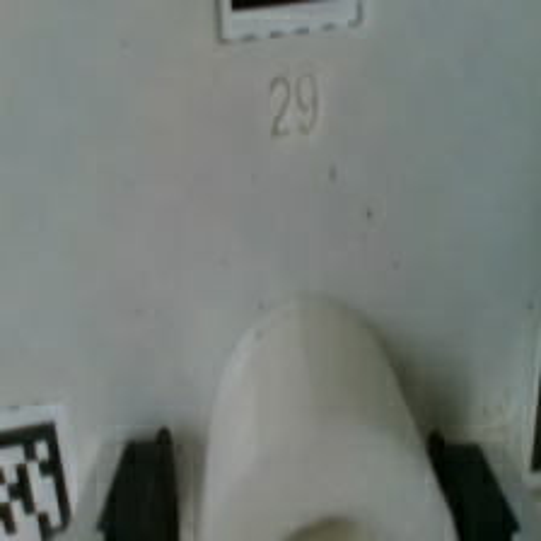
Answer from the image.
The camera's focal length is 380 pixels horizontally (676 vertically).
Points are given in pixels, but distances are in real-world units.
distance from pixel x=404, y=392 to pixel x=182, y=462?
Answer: 1.9 inches
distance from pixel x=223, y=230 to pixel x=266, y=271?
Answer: 0.4 inches
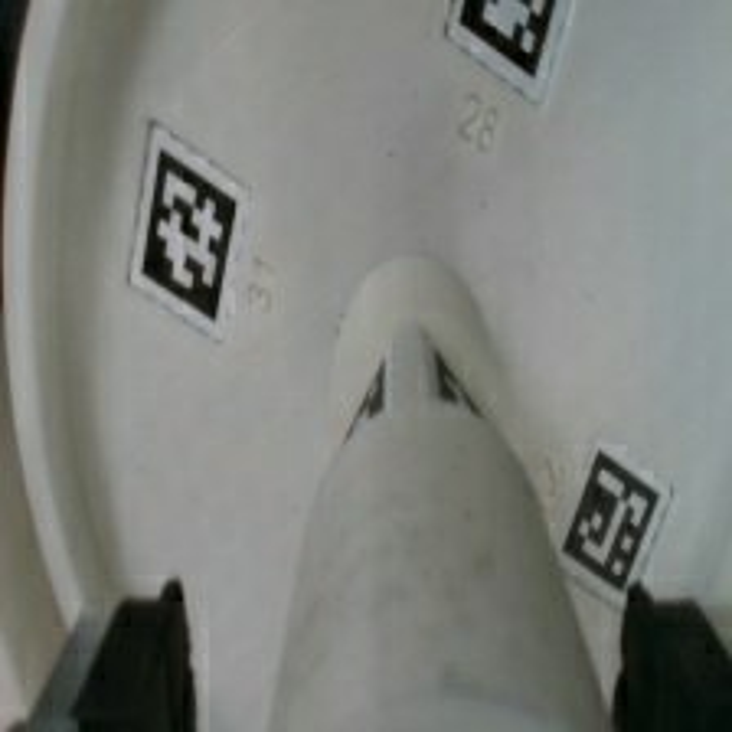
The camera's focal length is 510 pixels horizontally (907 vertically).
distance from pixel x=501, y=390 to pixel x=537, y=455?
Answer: 0.6 inches
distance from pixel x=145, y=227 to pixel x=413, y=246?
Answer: 2.7 inches
